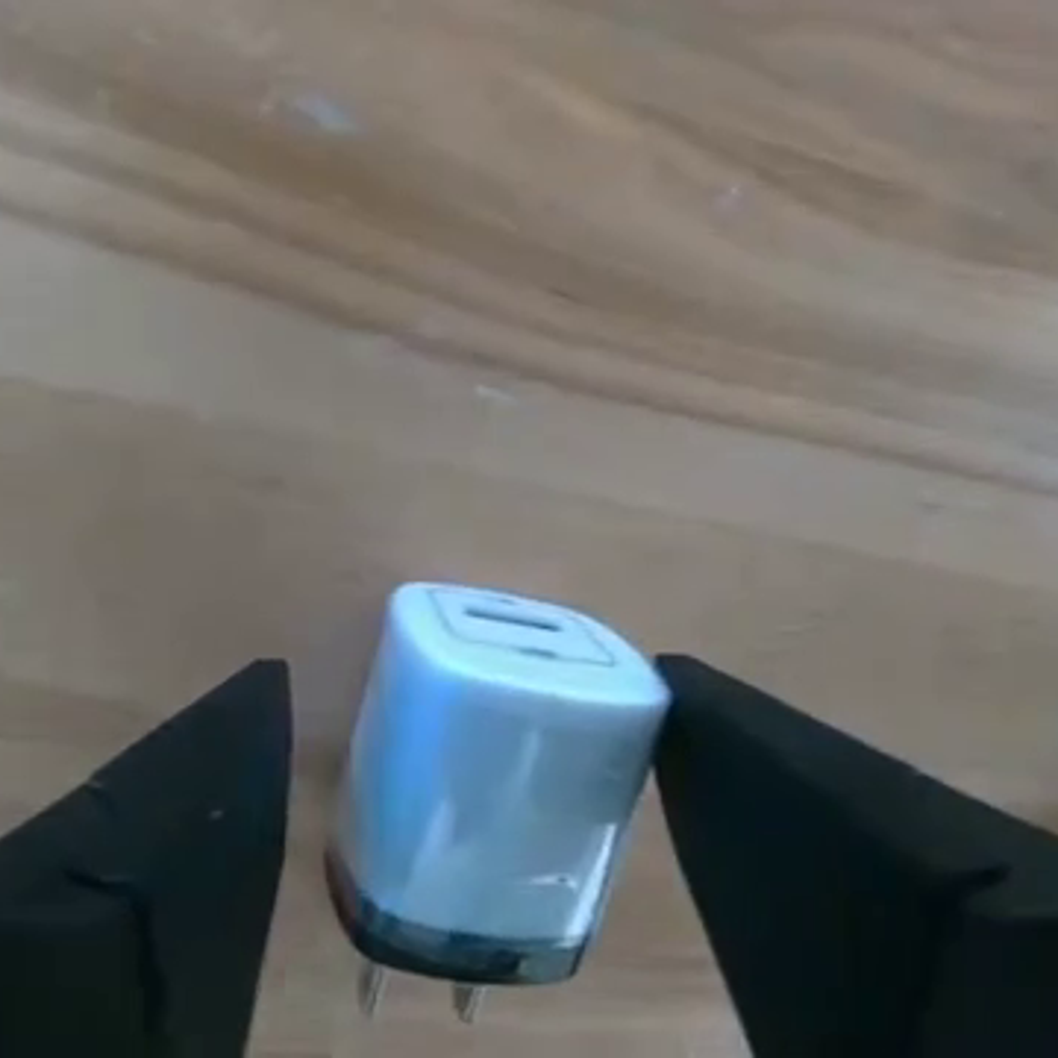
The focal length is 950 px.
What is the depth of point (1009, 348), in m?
0.127
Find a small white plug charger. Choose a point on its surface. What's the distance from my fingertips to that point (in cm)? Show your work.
Where the fingertips would meet: pixel (487, 689), depth ≈ 10.9 cm
Small white plug charger: pixel (489, 771), depth ≈ 8.7 cm
Forward = object depth - fingertip depth = 8.7 - 10.9 = -2.2 cm
Right of the fingertips ≈ -0.2 cm
Down from the fingertips ≈ 0.4 cm
Distance = √(forward² + right² + down²) = √((-2.2)² + (-0.2)² + 0.4²) = 2.2 cm
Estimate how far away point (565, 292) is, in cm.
11.5
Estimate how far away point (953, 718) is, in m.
0.143
